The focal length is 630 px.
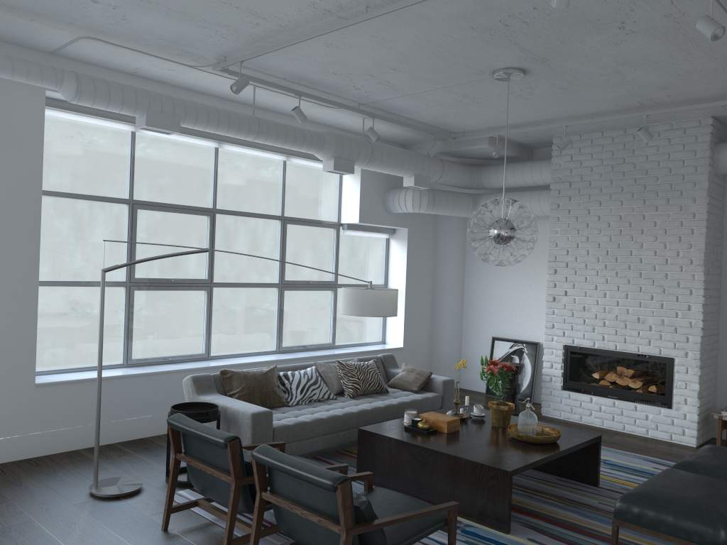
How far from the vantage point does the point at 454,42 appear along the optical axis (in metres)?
4.42

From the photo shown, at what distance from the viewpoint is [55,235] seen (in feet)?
59.8

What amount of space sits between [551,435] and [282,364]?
3.18 metres

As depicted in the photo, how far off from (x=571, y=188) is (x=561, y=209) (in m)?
0.26

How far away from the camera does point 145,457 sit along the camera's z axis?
5.14m

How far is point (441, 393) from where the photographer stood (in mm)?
6252

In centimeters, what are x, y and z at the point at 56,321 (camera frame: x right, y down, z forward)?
(-879, 139, 1802)

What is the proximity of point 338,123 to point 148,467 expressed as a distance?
13.4 ft

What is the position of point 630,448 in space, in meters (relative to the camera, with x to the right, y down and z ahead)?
(2.55, 1.68, 6.01)

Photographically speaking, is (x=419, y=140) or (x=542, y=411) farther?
(x=419, y=140)

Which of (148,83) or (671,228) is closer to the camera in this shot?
(148,83)

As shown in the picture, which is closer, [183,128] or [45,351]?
[183,128]

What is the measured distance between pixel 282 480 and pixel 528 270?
564cm

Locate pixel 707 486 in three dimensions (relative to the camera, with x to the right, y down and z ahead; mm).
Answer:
(1926, 1198, 3524)

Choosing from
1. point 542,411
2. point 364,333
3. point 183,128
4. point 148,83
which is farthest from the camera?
point 364,333

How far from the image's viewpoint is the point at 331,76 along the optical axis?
5332 millimetres

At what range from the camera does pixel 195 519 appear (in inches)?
155

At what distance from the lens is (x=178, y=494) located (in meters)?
4.34

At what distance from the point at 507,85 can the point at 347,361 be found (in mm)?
3072

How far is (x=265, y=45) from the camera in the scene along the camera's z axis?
4.62 metres

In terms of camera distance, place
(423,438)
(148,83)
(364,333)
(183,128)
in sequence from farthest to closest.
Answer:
(364,333)
(183,128)
(148,83)
(423,438)

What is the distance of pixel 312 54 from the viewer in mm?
4793

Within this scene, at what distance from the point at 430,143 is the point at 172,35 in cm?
404
